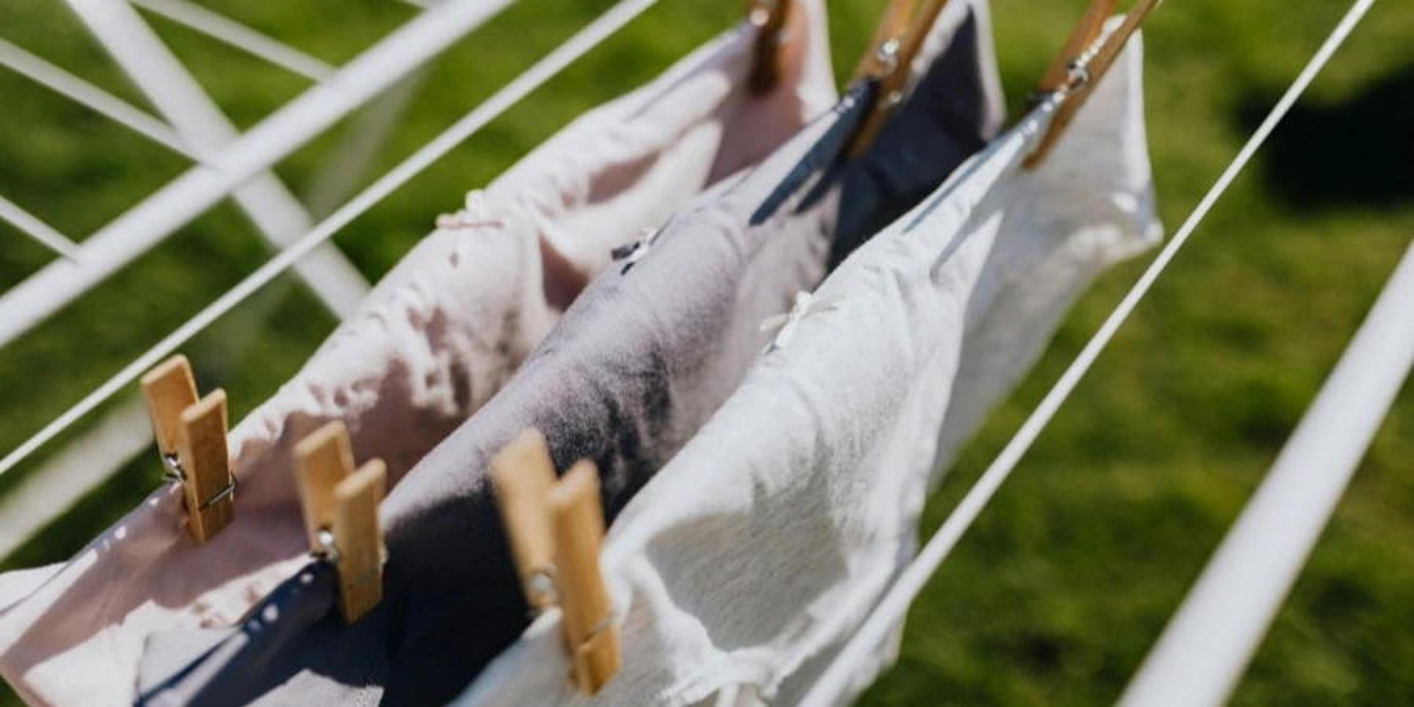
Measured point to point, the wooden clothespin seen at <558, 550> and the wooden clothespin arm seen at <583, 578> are 1.6 centimetres apart.
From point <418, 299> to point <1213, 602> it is 29.3 centimetres.
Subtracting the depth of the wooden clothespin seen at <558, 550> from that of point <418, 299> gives 13.8 centimetres.
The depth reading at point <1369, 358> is 56.9 centimetres.
